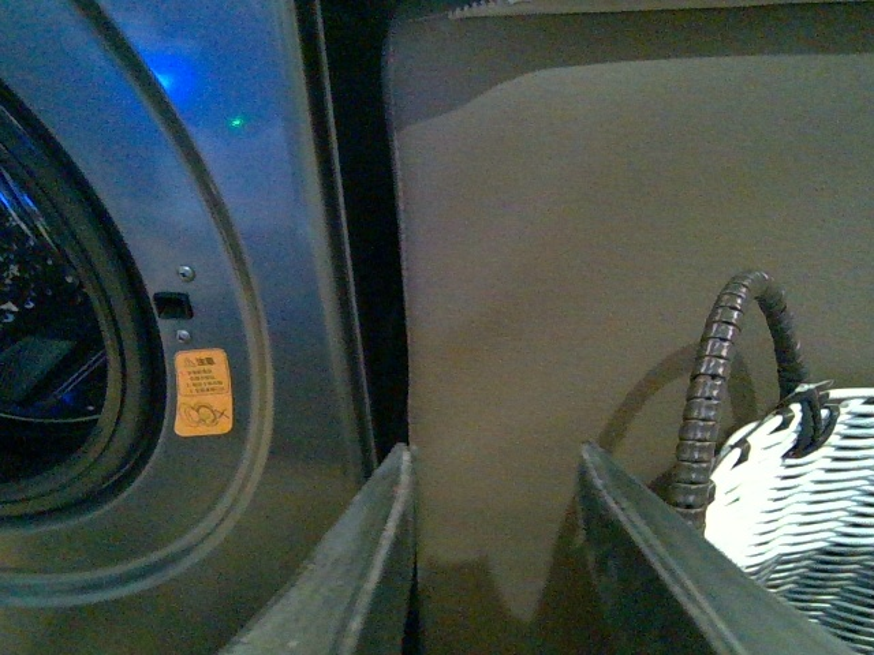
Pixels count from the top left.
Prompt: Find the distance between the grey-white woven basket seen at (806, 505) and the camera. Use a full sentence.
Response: The range from the camera to the grey-white woven basket seen at (806, 505) is 0.297 m.

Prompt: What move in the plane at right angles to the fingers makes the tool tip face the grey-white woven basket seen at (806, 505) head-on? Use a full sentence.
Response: Lining the jaws up with the grey-white woven basket seen at (806, 505) requires a translation of 0.195 m right and 0.161 m down.

